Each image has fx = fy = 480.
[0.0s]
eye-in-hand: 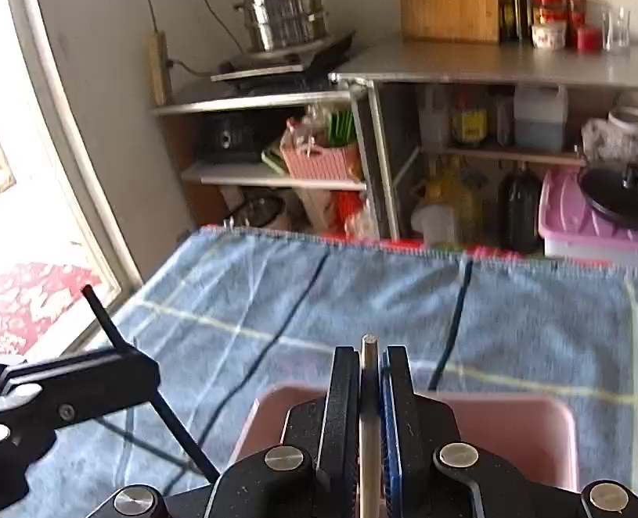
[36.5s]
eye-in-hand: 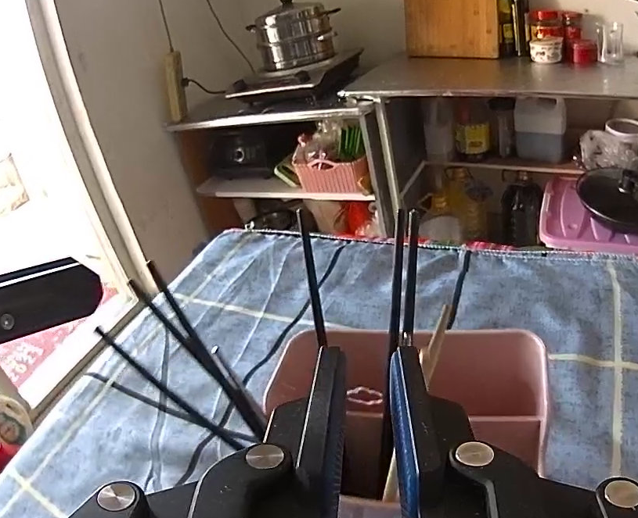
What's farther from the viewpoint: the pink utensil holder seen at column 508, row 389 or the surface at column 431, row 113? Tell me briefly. The surface at column 431, row 113 lies farther out.
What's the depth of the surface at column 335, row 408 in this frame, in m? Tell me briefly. Roughly 0.10 m from the viewpoint.
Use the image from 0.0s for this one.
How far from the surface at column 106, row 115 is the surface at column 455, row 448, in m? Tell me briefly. ~1.47 m
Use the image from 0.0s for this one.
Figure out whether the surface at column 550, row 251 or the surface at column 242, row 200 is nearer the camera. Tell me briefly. The surface at column 550, row 251 is nearer.
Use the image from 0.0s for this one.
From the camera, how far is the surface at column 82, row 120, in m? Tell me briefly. Around 1.25 m.
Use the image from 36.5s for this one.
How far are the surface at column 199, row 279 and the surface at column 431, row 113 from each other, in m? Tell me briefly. Looks like 1.07 m.
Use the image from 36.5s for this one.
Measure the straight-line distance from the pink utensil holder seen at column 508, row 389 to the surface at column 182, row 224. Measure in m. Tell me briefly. About 1.56 m.
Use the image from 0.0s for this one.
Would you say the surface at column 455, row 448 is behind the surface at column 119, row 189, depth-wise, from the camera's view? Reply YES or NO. NO
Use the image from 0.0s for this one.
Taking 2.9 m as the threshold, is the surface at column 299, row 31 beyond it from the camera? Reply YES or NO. NO
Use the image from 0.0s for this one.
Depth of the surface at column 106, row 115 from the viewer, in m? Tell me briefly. It's roughly 1.31 m from the lens.
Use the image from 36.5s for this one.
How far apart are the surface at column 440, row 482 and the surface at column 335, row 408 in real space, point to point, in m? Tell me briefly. The distance is about 0.03 m.
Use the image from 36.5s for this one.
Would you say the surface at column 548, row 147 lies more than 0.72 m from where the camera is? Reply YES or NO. YES
